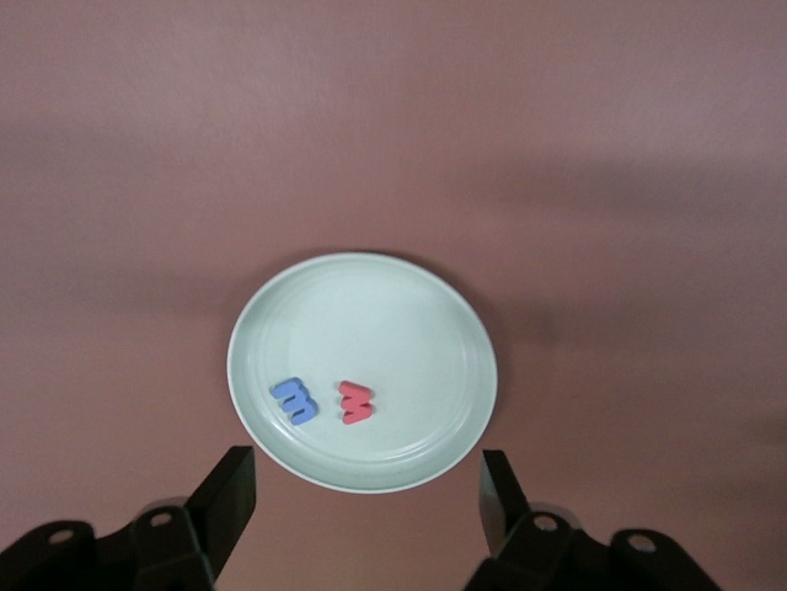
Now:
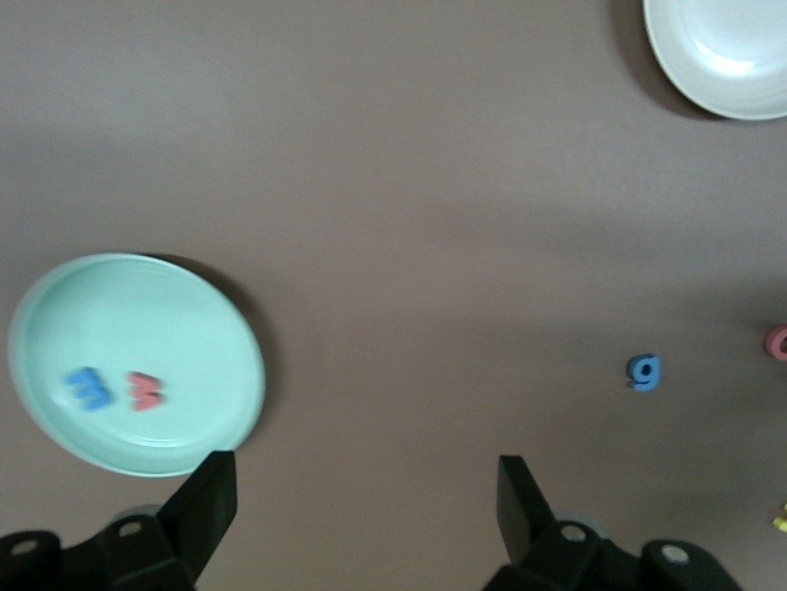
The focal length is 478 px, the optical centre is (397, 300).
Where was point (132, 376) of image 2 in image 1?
[342, 385]
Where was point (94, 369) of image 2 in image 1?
[301, 380]
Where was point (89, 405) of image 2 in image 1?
[298, 419]
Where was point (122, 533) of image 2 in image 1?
on the gripper
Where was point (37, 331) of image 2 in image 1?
[246, 345]
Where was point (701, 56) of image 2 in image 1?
out of view
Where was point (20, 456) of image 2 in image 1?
hidden
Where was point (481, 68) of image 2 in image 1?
out of view
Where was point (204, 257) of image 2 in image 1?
[422, 245]
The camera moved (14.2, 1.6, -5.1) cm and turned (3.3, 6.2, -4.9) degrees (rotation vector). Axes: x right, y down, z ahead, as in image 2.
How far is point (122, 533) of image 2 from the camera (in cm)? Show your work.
Same point in image 1: it moves with the camera, so can't triangulate
Estimated depth ≈ 10.9 cm
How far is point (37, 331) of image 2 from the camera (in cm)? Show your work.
Same point in image 1: (246, 345)
Lens distortion: small
Without the rotation = (246, 345) rotated by (-3.3, -6.2, 4.9) degrees = (181, 359)
Disparity in x = 181 - 37 = 144 px
Pixels from centre = 181 - 397 = -216 px
Depth = (focal length × move right - pixels from centre × move ahead) / disparity = (478 × 14.2 - (-216) × (-5.1)) / 144 = (6787.6 - 1101.6) / 144 = 5686 / 144 = 39.5 cm
